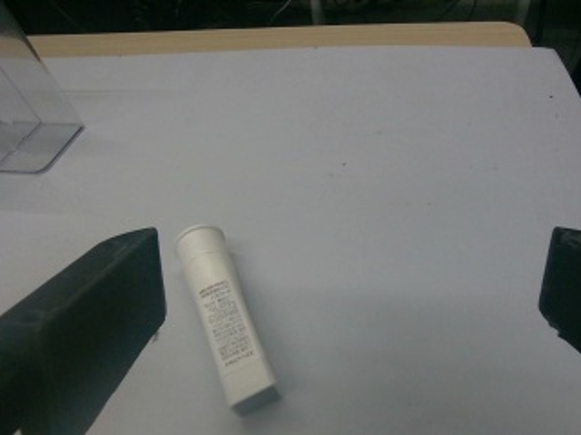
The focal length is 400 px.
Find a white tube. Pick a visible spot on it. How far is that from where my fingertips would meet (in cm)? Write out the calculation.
Where the fingertips would meet: at (344, 239), depth ≈ 11.2 cm
White tube: at (246, 374), depth ≈ 15.3 cm
Forward = object depth - fingertip depth = 15.3 - 11.2 = 4.1 cm
Right of the fingertips ≈ -3.5 cm
Down from the fingertips ≈ 5.5 cm
Total distance = sqrt(forward^2 + right^2 + down^2) = sqrt(4.1^2 + (-3.5)^2 + 5.5^2) = 7.7 cm
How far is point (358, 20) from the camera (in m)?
1.824
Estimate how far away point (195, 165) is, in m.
0.269
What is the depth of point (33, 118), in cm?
29.1
